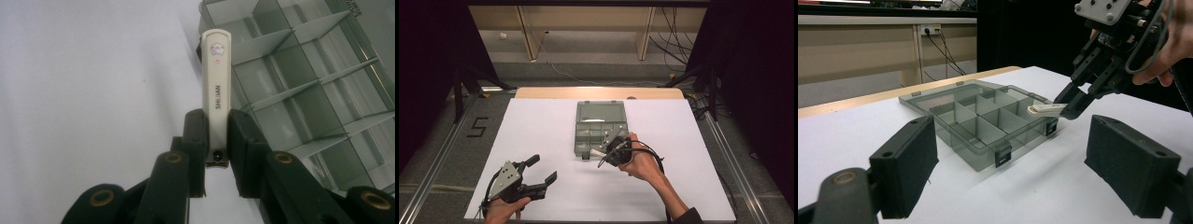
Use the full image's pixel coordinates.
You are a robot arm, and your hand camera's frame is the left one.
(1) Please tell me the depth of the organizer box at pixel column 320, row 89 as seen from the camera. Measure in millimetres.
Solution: 160 mm
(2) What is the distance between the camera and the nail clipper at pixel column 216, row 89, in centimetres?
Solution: 8.5 cm
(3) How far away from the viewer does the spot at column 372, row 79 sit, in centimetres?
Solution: 18.8 cm
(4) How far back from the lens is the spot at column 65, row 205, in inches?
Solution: 6.1 in
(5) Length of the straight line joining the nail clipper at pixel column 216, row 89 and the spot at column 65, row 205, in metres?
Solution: 0.153 m
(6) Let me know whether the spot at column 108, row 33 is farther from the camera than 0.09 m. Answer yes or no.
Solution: yes
